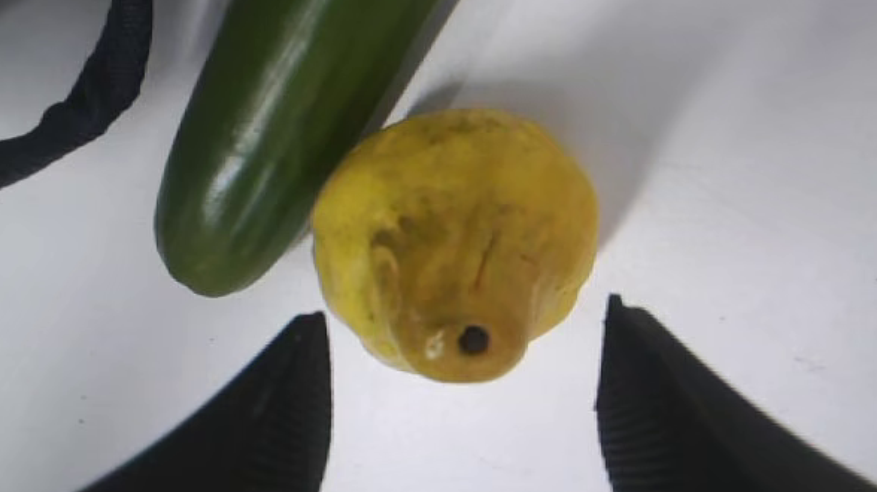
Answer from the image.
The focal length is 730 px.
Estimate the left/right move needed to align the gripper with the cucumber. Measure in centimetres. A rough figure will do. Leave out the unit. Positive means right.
-4
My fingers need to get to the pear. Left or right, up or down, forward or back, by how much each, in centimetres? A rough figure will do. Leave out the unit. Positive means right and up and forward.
0, 0, 3
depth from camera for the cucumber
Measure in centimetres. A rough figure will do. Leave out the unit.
18
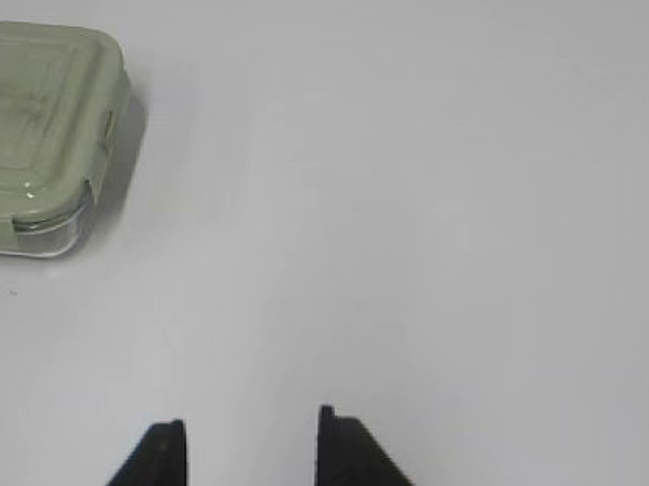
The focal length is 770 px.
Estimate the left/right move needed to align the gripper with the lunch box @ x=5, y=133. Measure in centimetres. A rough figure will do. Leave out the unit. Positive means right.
-12
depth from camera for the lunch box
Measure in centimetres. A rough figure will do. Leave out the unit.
38
